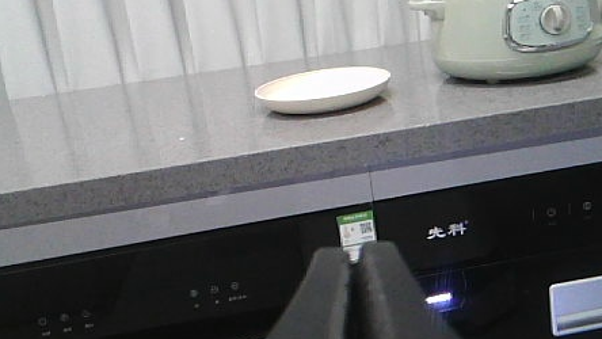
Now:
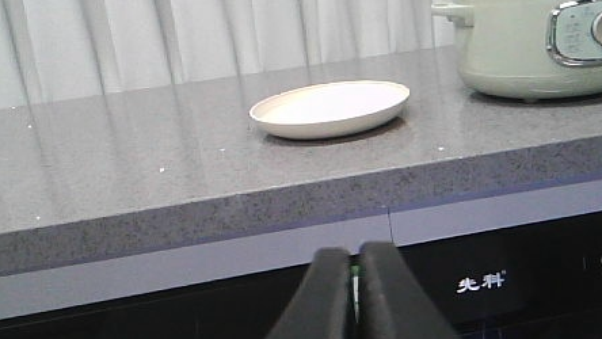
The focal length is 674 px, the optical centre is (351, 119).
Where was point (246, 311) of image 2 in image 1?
[251, 253]
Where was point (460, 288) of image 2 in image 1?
[429, 235]
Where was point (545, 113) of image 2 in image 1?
[503, 91]
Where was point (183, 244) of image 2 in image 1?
[200, 196]
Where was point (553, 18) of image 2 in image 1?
[508, 11]
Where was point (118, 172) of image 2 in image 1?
[144, 142]
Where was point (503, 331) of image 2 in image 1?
[466, 272]
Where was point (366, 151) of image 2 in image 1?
[351, 122]
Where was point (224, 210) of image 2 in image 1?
[233, 168]
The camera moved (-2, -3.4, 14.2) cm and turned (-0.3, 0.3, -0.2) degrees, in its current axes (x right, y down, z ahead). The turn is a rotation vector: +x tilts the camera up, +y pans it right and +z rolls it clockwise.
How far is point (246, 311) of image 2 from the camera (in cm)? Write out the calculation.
Match in image 1: (251, 253)
Lens distortion: small
Corrected for the turn = (251, 253) rotated by (0.3, -0.3, 0.2) degrees = (247, 249)
Shift in y = 249 − 311 = -62 px
Pixels from centre = 249 − 119 = 130 px
Depth = (focal length × move down − pixels from centre × move ahead) ÷ shift = (674 × (-3.4) − 130 × 14.2) ÷ (-62) = (-2291.6 − 1846) ÷ (-62) = -4137.6 ÷ (-62) = 66.7 cm
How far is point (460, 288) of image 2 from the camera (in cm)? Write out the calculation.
Match in image 1: (429, 235)
Lens distortion: small
Corrected for the turn = (429, 235) rotated by (0.3, -0.3, 0.2) degrees = (425, 232)
Shift in y = 232 − 288 = -56 px
Pixels from centre = 232 − 119 = 113 px
Depth = (focal length × move down − pixels from centre × move ahead) ÷ shift = (674 × (-3.4) − 113 × 14.2) ÷ (-56) = (-2291.6 − 1604.6) ÷ (-56) = -3896.2 ÷ (-56) = 69.6 cm
